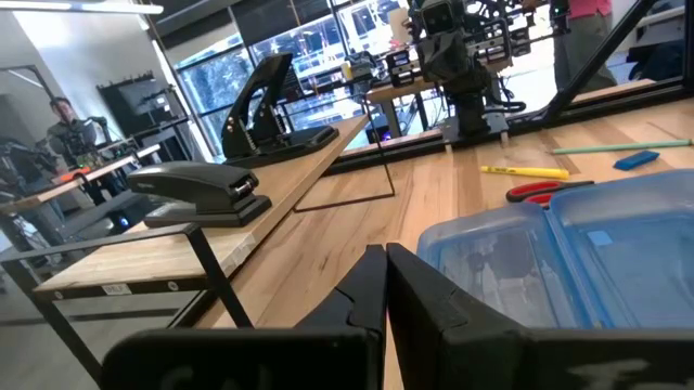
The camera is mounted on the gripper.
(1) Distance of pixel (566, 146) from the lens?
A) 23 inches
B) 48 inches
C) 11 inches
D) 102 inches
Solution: A
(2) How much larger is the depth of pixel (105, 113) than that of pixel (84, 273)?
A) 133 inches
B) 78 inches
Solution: A
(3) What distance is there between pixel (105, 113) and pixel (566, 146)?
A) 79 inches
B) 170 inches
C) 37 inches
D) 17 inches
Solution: B
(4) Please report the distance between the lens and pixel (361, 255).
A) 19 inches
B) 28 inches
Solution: A
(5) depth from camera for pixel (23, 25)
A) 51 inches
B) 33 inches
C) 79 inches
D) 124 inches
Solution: D
